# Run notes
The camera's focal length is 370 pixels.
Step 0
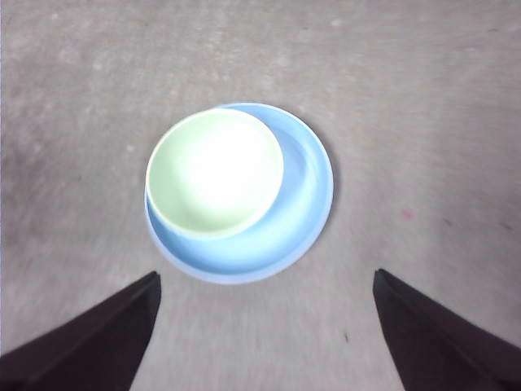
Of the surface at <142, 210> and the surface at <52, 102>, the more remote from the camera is the surface at <52, 102>.
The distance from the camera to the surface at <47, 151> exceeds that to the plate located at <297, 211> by 7.4 cm.
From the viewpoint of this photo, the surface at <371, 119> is 42.1 cm away.
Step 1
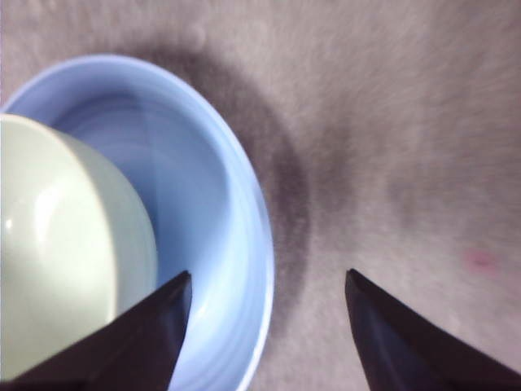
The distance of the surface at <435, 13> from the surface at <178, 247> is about 16.5 cm.
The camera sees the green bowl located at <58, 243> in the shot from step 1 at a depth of 21.0 cm.
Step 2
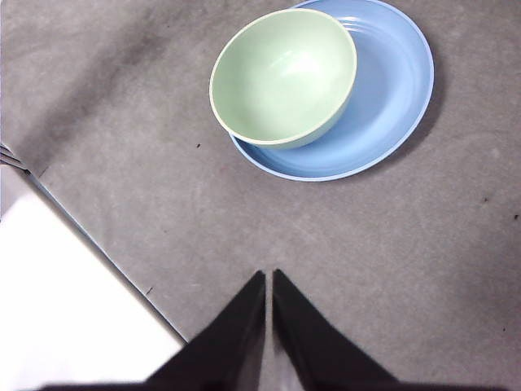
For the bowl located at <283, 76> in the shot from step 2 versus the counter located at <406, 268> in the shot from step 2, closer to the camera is the counter.
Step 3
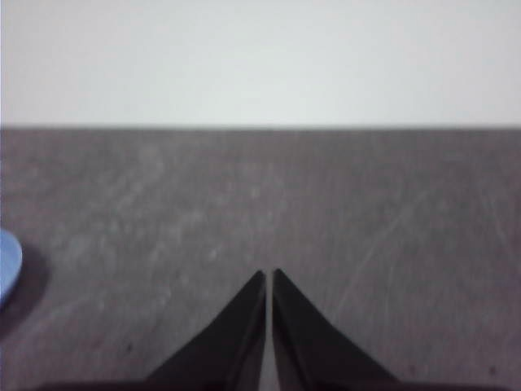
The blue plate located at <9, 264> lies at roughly 33.3 cm from the camera.
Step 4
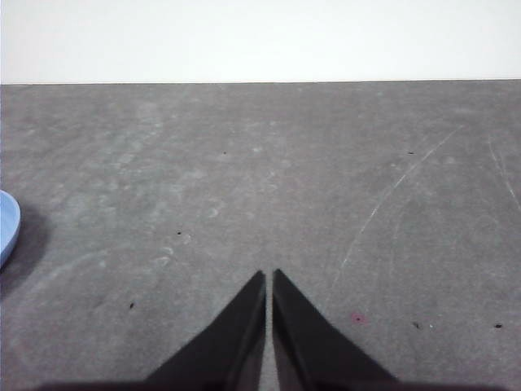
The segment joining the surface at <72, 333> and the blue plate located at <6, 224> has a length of 14.8 cm.
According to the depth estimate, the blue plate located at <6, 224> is 32.8 cm from the camera.
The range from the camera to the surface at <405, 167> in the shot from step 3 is 54.5 cm.
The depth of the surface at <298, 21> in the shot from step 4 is 63.5 cm.
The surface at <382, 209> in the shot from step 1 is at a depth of 16.2 cm.
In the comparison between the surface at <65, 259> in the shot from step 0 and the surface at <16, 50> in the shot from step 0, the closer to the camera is the surface at <65, 259> in the shot from step 0.
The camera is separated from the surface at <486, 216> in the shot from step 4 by 34.0 cm.
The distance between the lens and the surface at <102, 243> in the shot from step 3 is 38.2 cm.
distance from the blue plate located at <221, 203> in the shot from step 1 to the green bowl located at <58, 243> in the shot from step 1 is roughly 10.0 cm
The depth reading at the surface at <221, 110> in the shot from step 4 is 58.1 cm.
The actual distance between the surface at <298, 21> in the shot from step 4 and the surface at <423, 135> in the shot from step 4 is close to 30.4 cm.
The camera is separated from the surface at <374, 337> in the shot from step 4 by 23.7 cm.
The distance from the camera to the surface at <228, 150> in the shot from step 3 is 61.5 cm.
